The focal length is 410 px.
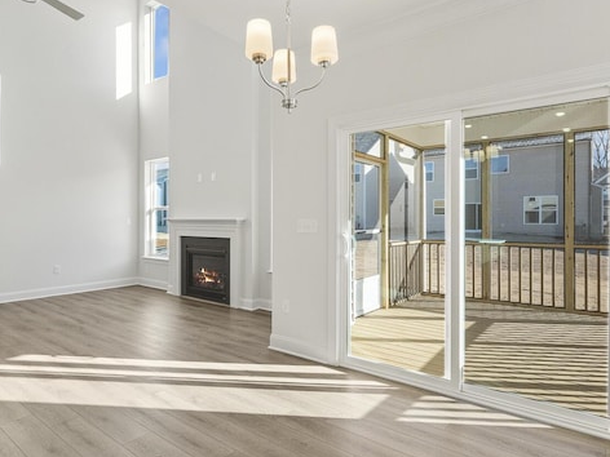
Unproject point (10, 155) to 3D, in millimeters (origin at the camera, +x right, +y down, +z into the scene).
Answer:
(-4344, -1080, 5874)

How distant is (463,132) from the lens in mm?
2968

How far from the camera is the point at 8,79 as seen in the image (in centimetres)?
578

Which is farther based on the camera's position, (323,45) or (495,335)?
(495,335)

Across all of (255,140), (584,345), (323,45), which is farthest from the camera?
(255,140)

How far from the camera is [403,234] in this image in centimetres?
343

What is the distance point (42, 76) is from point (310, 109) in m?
4.95

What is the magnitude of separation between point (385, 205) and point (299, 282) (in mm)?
1056

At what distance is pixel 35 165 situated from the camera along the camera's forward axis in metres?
6.15

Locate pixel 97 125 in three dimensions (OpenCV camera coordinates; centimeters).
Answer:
(-356, -177, 687)

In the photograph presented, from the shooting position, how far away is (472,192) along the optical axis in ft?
9.74

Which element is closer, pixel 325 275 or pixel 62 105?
pixel 325 275

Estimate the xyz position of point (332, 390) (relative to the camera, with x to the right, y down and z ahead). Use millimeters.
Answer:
(201, 1198, 3081)

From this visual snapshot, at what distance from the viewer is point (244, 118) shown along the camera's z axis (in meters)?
5.70

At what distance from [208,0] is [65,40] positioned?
4.84 m

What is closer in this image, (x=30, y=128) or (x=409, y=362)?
(x=409, y=362)

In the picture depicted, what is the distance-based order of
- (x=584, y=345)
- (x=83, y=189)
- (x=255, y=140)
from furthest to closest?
(x=83, y=189)
(x=255, y=140)
(x=584, y=345)

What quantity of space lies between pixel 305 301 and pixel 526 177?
2.04 m

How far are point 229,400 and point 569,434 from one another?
2.12 meters

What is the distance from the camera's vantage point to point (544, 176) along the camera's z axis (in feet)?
9.01

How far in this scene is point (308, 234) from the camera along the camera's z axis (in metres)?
3.72

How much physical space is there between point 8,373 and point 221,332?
6.45 feet

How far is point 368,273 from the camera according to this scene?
363 centimetres
